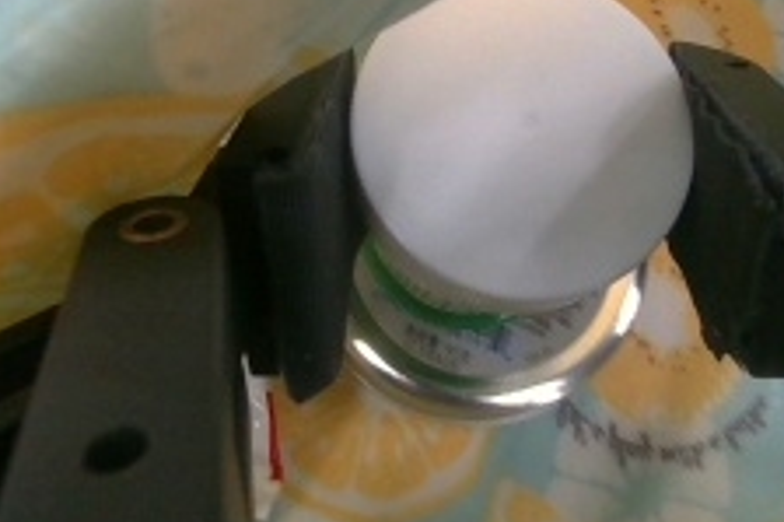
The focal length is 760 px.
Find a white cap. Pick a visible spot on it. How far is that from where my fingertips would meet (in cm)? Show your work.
Where the fingertips would meet: at (491, 142), depth ≈ 10.8 cm
White cap: at (523, 117), depth ≈ 8.3 cm
Forward = object depth - fingertip depth = 8.3 - 10.8 = -2.5 cm
Right of the fingertips ≈ 0.2 cm
Down from the fingertips ≈ -0.2 cm
Straight-line distance = √(forward² + right² + down²) = √((-2.5)² + 0.2² + (-0.2)²) = 2.5 cm
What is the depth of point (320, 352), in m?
0.081
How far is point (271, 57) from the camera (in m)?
0.075
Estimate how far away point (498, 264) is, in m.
0.080
